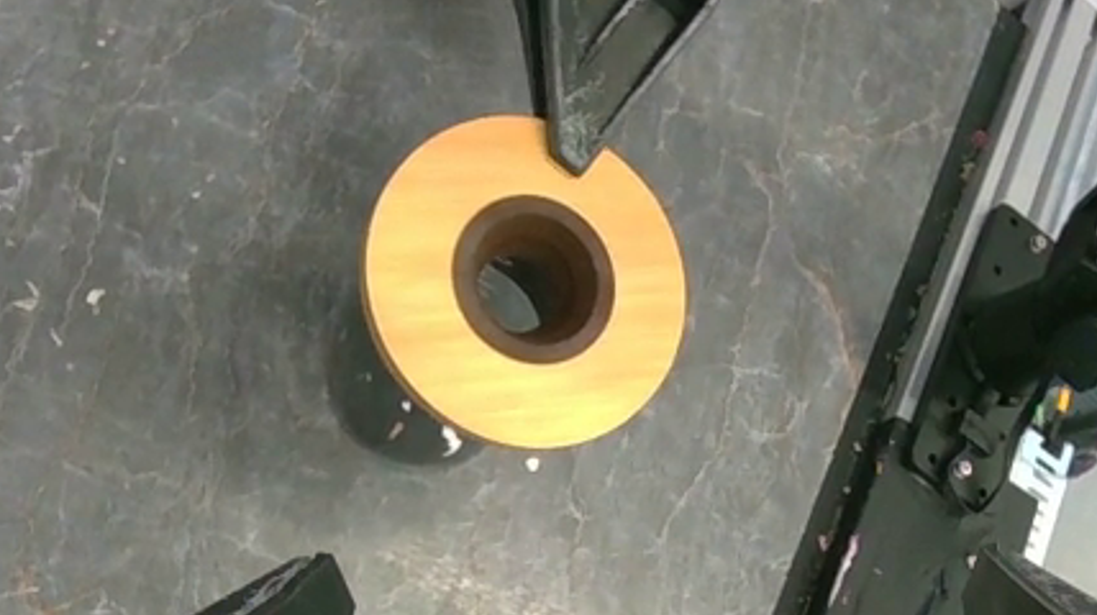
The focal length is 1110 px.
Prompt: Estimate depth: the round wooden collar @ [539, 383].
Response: The round wooden collar @ [539, 383] sits about 39 cm away.

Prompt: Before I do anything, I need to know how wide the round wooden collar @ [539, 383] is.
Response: The round wooden collar @ [539, 383]: about 12 cm.

